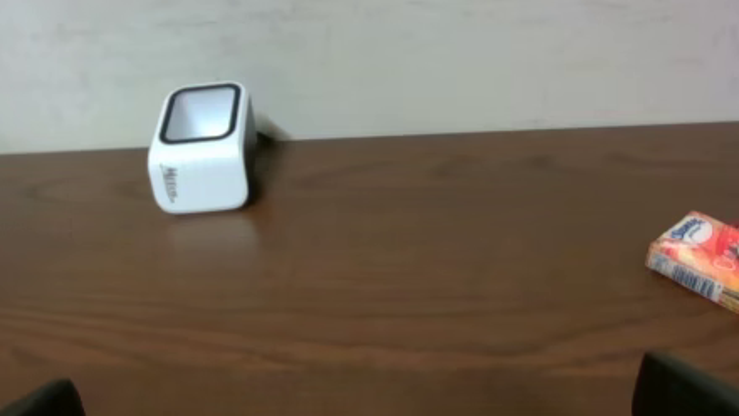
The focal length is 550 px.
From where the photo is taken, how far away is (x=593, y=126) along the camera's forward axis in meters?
0.58

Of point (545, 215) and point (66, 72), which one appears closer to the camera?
point (545, 215)

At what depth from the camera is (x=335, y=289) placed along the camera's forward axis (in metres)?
0.39

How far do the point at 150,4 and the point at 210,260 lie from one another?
30.2 centimetres

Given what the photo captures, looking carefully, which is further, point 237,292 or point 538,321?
point 237,292

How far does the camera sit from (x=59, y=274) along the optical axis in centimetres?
42.7

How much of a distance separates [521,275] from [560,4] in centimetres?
28.6

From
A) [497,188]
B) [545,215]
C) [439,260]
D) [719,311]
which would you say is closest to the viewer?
[719,311]

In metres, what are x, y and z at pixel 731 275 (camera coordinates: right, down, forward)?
(0.218, 0.041, 0.336)

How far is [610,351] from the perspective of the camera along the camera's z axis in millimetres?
318

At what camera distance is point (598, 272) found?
14.95 inches

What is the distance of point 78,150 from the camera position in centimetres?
65.3

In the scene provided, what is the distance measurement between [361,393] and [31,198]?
0.44m

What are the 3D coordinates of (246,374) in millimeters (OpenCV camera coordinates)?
(-74, 100, 322)

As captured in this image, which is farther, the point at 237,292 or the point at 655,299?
the point at 237,292

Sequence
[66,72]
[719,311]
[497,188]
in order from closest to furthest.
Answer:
[719,311] < [497,188] < [66,72]

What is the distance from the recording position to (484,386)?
11.92 inches

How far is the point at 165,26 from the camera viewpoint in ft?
1.86

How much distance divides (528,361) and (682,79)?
38.4 cm

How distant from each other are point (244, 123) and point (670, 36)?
410 millimetres

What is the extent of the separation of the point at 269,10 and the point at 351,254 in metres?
0.28

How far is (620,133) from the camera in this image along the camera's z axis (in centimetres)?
56.5

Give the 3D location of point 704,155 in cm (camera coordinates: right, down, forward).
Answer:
(30.7, -4.8, 51.2)
